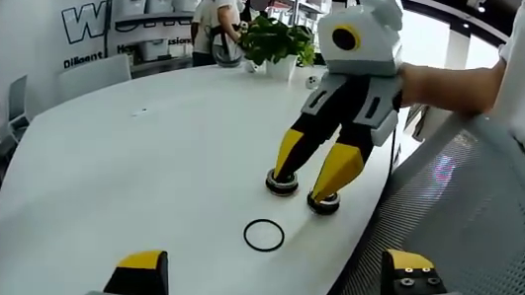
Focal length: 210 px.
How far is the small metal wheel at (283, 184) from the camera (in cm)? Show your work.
Real size: about 4.0 cm
Opposite edges: (266, 180), (296, 187)
Size in pixels = sqrt((296 - 266)^2 + (187 - 180)^2) = 31 px
Depth = focal length * real size / size in pixels = 210 * 4.0 / 31 = 27.1 cm
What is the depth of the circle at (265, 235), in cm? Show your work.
Real size: about 4.4 cm
Opposite edges: (243, 235), (284, 235)
Size in pixels = 284 - 243 = 41 px
Depth = focal length * real size / size in pixels = 210 * 4.4 / 41 = 22.5 cm
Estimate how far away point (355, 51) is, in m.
0.16
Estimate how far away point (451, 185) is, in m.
0.20
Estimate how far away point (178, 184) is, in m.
0.26
